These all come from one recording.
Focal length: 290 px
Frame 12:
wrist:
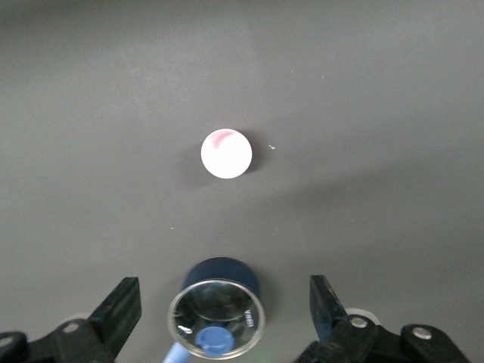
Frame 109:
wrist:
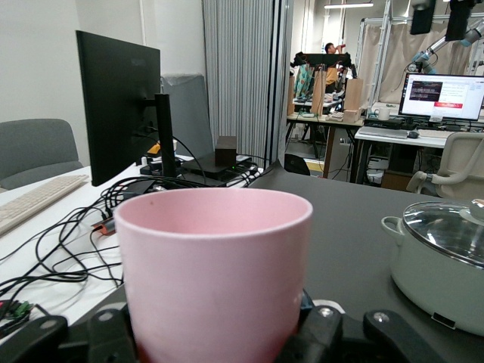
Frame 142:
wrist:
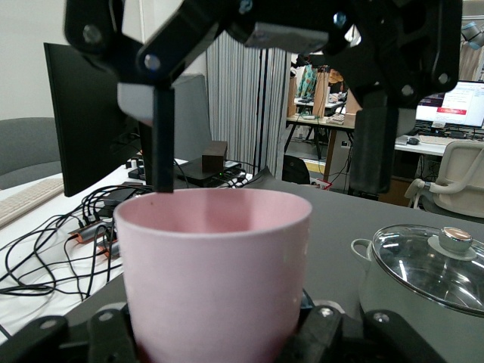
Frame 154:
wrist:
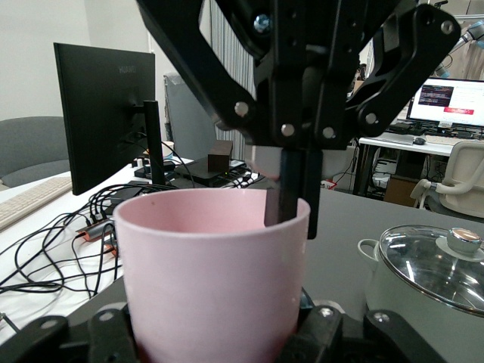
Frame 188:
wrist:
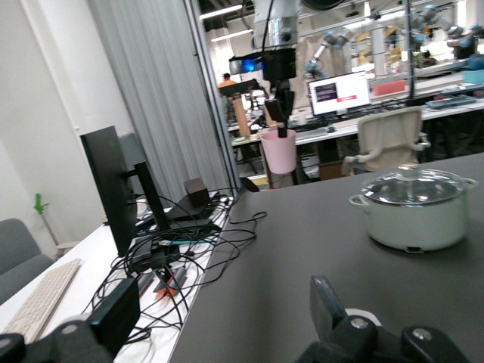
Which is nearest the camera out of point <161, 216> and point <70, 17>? point <161, 216>
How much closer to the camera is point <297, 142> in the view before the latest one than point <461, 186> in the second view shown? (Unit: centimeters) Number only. 158.8
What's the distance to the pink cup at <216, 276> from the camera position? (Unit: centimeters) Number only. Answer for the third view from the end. 7.8
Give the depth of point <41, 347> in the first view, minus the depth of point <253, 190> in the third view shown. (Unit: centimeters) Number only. -3.9
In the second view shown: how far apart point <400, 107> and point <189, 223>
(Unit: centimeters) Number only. 256.4
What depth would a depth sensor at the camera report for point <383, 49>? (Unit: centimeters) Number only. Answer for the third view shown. 15.0
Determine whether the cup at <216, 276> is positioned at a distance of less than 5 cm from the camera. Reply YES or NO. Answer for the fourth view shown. NO
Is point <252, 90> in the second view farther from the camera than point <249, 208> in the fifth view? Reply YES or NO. YES
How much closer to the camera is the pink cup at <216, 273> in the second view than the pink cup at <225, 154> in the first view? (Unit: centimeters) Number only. 37.3
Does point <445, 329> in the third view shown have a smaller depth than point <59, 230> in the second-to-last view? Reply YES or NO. YES
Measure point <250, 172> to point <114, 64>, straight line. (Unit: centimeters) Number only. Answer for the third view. 110.7
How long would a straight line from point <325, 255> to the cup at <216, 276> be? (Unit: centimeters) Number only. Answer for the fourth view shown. 70.0
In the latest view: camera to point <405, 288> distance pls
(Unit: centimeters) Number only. 61.5
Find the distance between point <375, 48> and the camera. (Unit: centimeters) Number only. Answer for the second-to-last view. 14.8
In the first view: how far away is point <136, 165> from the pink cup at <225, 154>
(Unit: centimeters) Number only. 18.5
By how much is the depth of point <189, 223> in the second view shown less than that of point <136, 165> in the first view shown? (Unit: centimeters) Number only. 39.1
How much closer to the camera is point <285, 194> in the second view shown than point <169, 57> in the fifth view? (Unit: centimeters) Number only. 223.1
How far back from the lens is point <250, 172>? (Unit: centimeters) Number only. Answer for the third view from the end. 123.5
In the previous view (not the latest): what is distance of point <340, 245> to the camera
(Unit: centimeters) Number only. 77.0
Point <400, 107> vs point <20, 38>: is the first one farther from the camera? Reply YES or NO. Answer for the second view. YES
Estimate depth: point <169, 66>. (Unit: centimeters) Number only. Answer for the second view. 211.7
